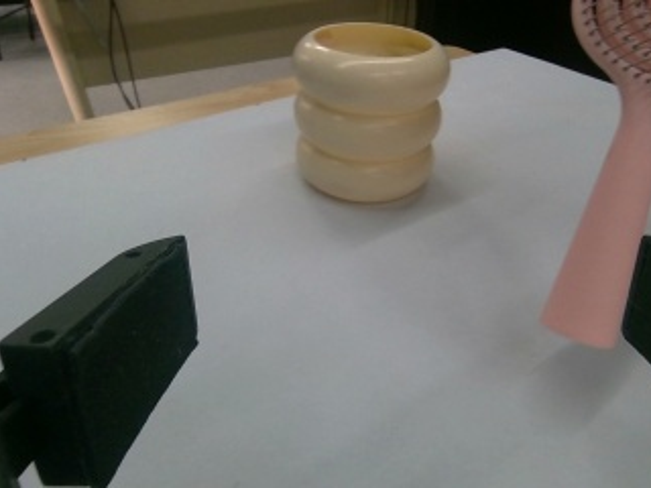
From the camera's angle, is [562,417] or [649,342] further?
[562,417]

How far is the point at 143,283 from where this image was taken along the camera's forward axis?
76mm

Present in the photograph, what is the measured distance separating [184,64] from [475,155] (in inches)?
53.28

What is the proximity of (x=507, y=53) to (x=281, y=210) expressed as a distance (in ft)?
1.52

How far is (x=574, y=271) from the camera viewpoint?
0.591 ft

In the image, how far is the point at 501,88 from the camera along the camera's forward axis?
0.50 meters

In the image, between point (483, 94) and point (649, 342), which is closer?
point (649, 342)

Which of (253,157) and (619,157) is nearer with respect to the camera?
(619,157)

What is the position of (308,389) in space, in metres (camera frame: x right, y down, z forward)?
(-0.008, 0.066, 0.203)

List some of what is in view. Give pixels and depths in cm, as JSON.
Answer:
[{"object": "handle", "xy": [611, 222], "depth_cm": 17.4}, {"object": "cup", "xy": [369, 112], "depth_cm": 26.9}]

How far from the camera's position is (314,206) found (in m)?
0.31

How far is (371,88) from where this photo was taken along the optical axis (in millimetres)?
257

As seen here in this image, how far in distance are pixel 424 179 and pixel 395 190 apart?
0.03 metres

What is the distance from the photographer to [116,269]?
78 mm

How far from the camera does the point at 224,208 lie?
312 mm

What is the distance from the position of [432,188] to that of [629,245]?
0.569 feet

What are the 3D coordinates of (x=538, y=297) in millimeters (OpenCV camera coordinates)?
(123, 31, 246)

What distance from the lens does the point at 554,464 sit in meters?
0.17
